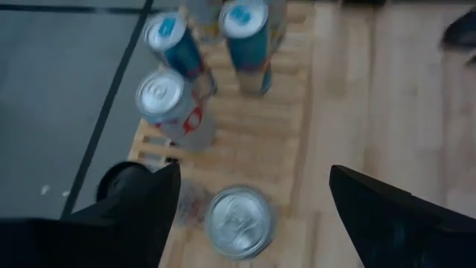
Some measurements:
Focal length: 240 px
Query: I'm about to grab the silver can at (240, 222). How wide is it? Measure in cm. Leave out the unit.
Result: 5.6
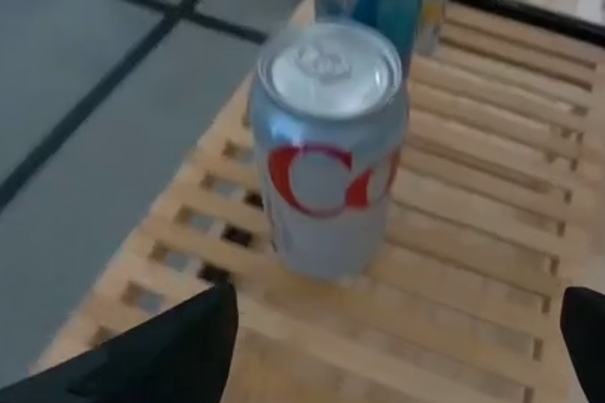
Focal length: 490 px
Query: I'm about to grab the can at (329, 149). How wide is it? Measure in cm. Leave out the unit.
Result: 5.6
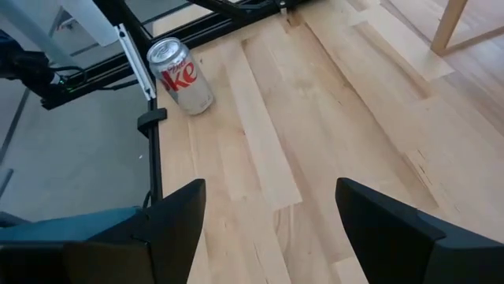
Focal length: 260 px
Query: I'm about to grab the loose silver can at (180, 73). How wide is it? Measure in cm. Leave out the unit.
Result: 6.1
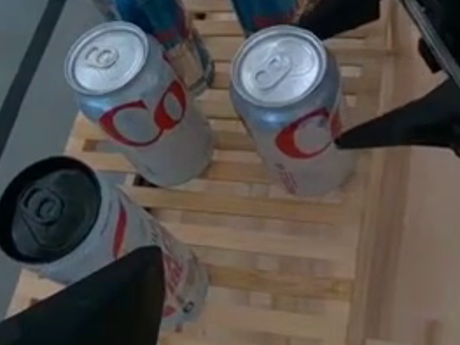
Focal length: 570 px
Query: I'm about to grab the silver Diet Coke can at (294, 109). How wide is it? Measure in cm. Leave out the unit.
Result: 5.6
